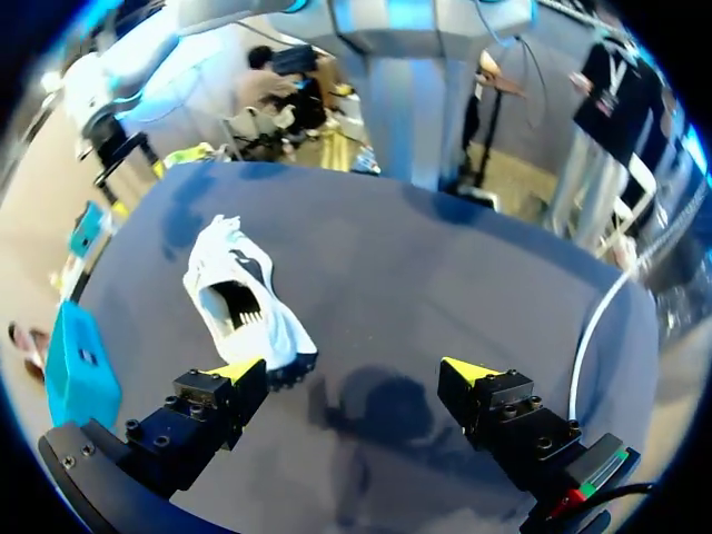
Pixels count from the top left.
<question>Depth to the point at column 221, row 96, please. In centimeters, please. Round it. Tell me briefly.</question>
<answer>It's roughly 127 centimeters from the lens.</answer>
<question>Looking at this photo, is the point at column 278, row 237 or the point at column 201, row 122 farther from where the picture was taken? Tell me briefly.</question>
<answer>The point at column 201, row 122.</answer>
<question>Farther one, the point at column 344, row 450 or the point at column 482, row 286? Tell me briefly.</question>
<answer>The point at column 482, row 286, it's more distant.</answer>
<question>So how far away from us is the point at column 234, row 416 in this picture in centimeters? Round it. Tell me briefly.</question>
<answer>That's 6 centimeters.</answer>
